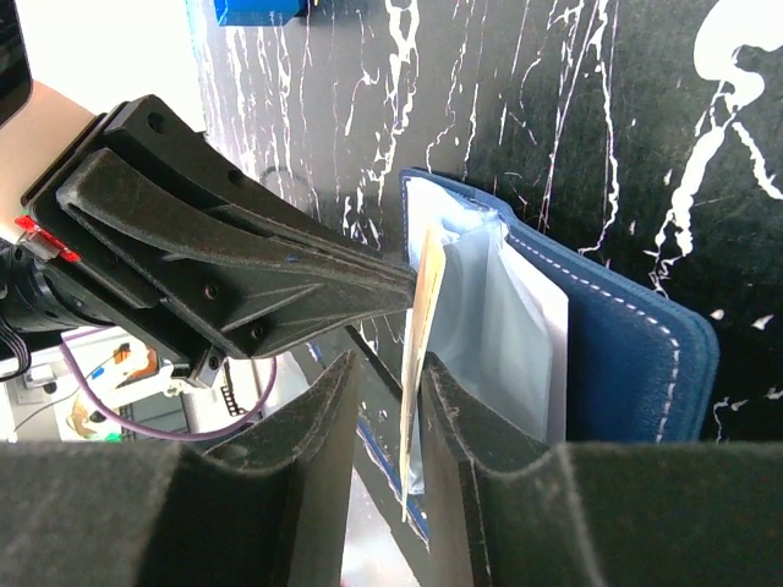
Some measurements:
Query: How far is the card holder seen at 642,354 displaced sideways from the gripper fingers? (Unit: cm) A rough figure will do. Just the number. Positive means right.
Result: +6
